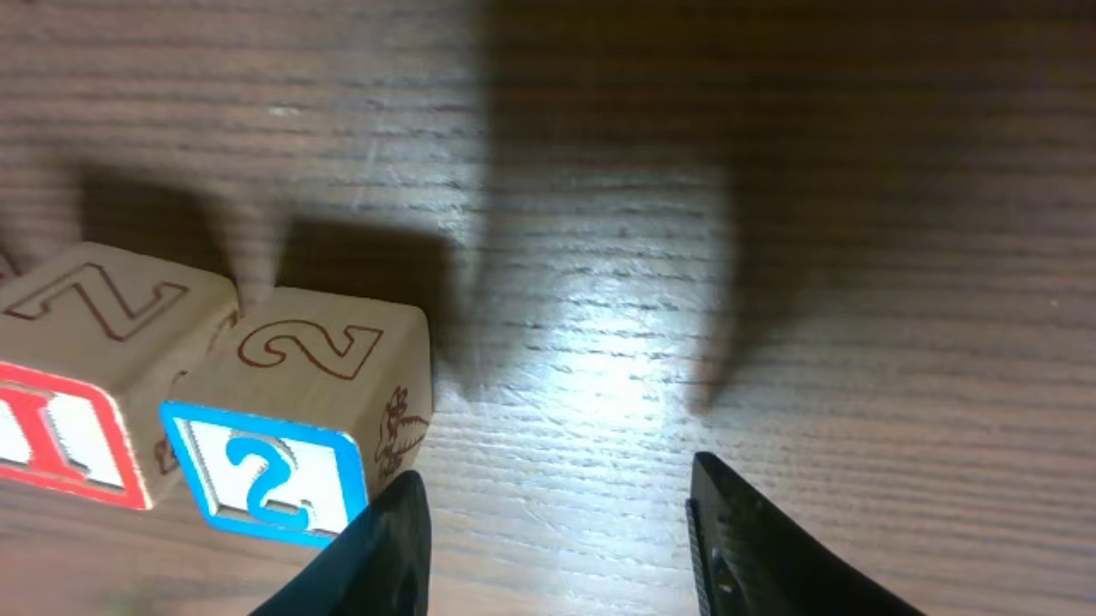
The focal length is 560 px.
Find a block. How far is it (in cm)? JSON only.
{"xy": [115, 315], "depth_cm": 8.7}
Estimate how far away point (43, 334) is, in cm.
8.1
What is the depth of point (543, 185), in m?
0.082
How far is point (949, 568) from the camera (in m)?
0.114
